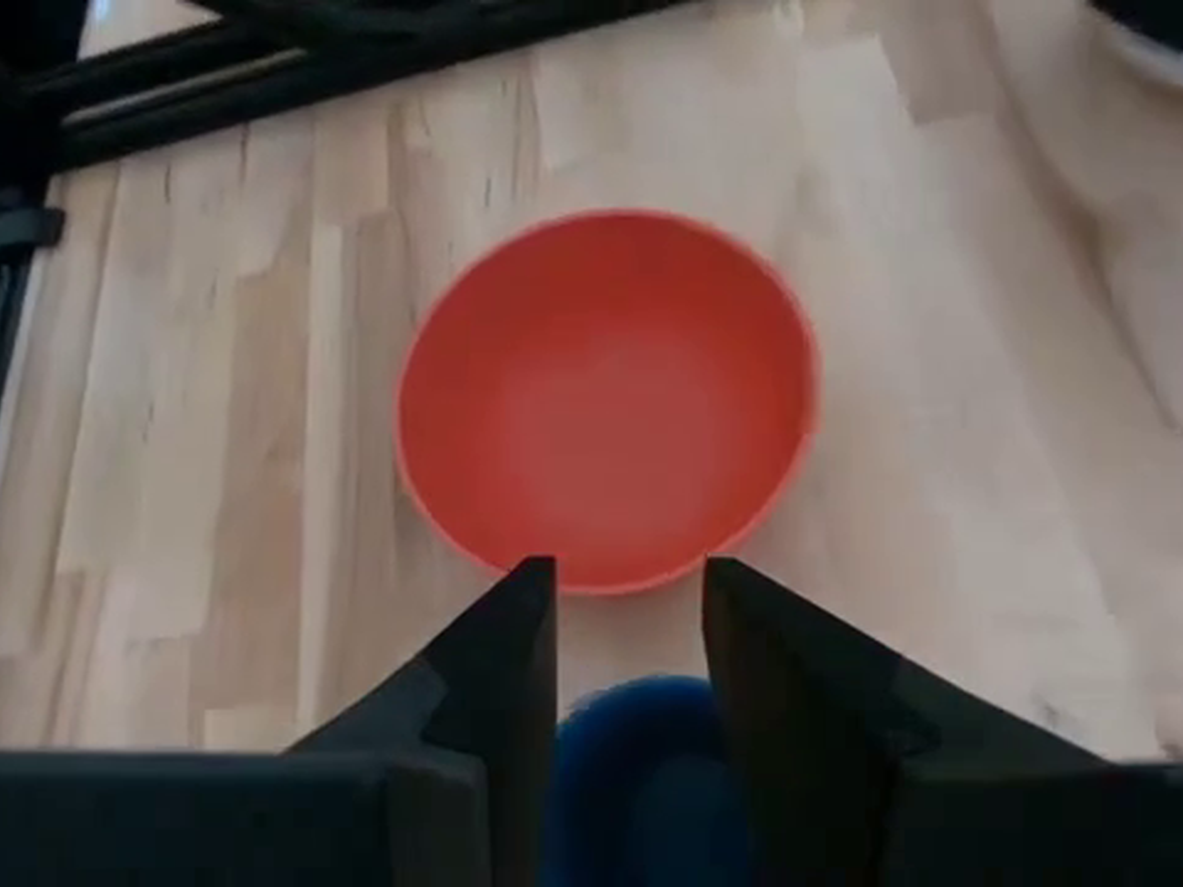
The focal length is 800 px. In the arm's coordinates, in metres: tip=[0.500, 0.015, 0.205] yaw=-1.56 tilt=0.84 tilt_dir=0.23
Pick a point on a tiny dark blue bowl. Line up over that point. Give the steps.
Tiny dark blue bowl: pixel (651, 713)
Going straight down, the gripper lands at: (720, 743)
Offset right in the picture ~ -0.013 m
Offset up in the picture ~ -0.001 m
Picture right, in the arm's axes = (cos(yaw), sin(yaw)) = (cos(-1.56), sin(-1.56)) = (0.011, -1.000)
Picture up, in the arm's axes = (-sin(yaw), cos(yaw)) = (1.000, 0.011)
Move = offset right * picture right + offset up * picture up = -0.013 * (0.011, -1.000) + (-0.001) * (1.000, 0.011) = (-0.001, 0.013) m
Goal = tip + move = (0.500, 0.015) + (-0.001, 0.013) = (0.499, 0.028) m
Length of the move = sqrt((-0.001)**2 + 0.013**2) = 0.013 m
Lined up before the move (within 0.02 m)? 0.013 < 0.02, so yes
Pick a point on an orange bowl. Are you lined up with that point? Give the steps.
Orange bowl: pixel (607, 395)
Going straight down, the gripper lands at: (720, 743)
Offset right in the picture ~ -0.033 m
Offset up in the picture ~ 0.139 m
Picture right, in the arm's axes = (cos(yaw), sin(yaw)) = (cos(-1.56), sin(-1.56)) = (0.011, -1.000)
Picture up, in the arm's axes = (-sin(yaw), cos(yaw)) = (1.000, 0.011)
Move = offset right * picture right + offset up * picture up = -0.033 * (0.011, -1.000) + 0.139 * (1.000, 0.011) = (0.139, 0.035) m
Goal = tip + move = (0.500, 0.015) + (0.139, 0.035) = (0.639, 0.050) m
Length of the move = sqrt(0.139**2 + 0.035**2) = 0.143 m
Lined up (within 0.02 m)? 0.143 >= 0.02, so no
